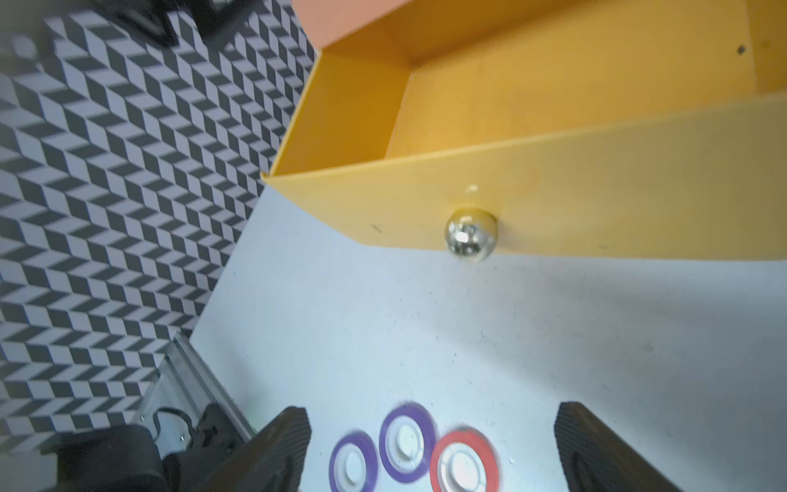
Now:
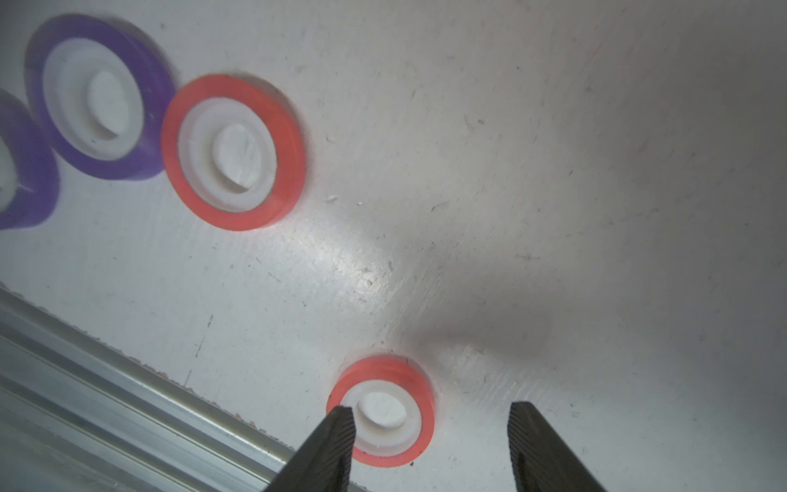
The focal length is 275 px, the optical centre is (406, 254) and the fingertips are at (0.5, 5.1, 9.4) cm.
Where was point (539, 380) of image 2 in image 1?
out of view
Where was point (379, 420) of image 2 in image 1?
out of view
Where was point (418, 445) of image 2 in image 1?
out of view
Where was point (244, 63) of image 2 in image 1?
[467, 422]
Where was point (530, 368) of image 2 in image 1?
out of view
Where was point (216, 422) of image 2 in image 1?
out of view
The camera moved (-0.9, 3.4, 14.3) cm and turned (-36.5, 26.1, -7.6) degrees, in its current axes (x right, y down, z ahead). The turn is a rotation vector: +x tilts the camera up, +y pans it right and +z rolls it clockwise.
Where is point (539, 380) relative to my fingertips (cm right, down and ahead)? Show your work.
In image 1: out of view, so can't triangulate
Depth by eye ≈ 12.6 cm
Right of the camera ≈ 6.1 cm
Down from the camera ≈ 5.4 cm
Offset = (right, down, depth) - fingertips = (6.1, 5.4, 12.6) - (0.5, 5.1, 9.4) = (5.6, 0.3, 3.2) cm
If I closed now, would that point be between the fingertips? no
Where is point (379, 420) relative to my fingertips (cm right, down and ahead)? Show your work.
In image 1: out of view, so can't triangulate
Depth by eye ≈ 13.5 cm
Right of the camera ≈ -1.3 cm
Down from the camera ≈ 7.6 cm
Offset = (right, down, depth) - fingertips = (-1.3, 7.6, 13.5) - (0.5, 5.1, 9.4) = (-1.8, 2.5, 4.1) cm
If I closed now, would that point be between the fingertips? no
